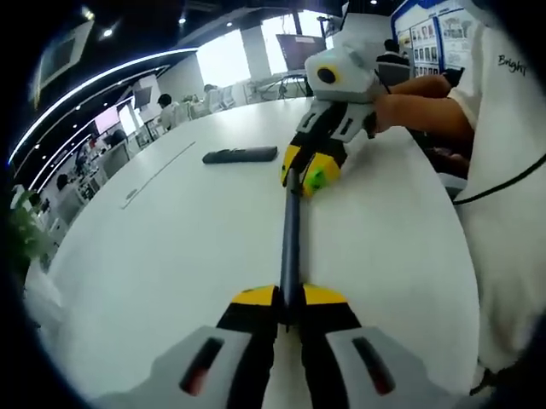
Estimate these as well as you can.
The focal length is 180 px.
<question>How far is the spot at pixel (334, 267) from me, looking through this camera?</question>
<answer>131 mm</answer>
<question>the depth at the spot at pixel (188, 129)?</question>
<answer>688 mm</answer>
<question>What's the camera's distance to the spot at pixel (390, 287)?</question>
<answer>108 mm</answer>
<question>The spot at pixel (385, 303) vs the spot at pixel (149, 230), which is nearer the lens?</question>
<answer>The spot at pixel (385, 303)</answer>
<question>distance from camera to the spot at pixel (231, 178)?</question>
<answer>257 mm</answer>
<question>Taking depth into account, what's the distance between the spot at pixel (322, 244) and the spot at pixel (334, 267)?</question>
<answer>24 mm</answer>
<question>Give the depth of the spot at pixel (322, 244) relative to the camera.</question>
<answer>149 mm</answer>
